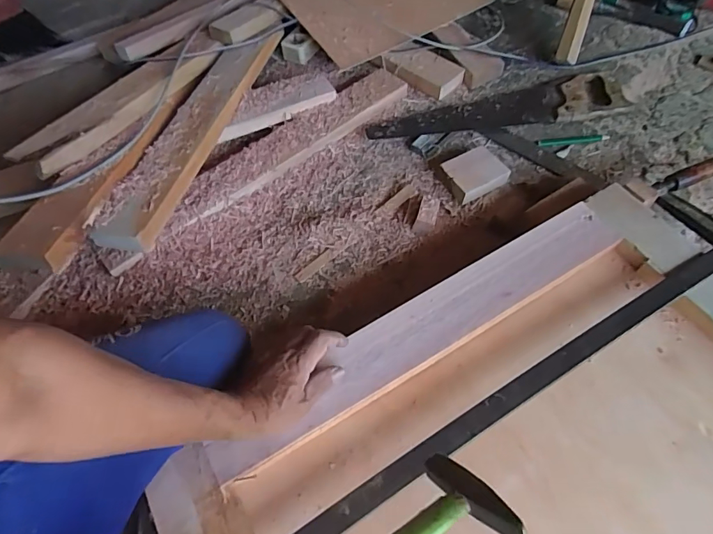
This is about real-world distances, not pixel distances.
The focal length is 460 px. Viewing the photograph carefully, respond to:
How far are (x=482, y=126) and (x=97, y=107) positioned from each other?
2.203ft

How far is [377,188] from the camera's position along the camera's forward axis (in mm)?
798

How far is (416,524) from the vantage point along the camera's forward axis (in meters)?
0.324

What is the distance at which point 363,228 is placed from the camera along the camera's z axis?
0.745 metres

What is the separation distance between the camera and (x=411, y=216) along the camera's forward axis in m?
0.750

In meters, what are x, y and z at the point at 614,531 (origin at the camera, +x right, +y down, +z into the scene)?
(0.270, 0.277, 0.477)

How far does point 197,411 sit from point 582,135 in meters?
0.820

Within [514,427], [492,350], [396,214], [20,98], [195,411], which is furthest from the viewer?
[20,98]

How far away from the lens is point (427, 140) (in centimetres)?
84.7

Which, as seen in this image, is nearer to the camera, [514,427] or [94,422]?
[94,422]

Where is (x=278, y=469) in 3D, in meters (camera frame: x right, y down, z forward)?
(-0.088, 0.227, 0.511)

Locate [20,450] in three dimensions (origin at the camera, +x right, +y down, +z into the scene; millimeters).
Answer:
(-217, 119, 295)

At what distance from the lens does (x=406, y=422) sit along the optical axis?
0.539 metres

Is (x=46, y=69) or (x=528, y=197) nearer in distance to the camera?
(x=528, y=197)

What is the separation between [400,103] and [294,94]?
0.687ft

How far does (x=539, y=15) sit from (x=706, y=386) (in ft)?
3.037

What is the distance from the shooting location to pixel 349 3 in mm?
937

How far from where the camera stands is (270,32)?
3.039ft

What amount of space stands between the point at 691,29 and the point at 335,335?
1.093 meters

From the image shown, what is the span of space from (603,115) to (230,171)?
70.8cm

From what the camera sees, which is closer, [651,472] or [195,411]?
[195,411]

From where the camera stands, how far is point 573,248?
62.3cm

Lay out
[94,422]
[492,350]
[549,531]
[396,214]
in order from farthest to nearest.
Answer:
[396,214], [492,350], [549,531], [94,422]
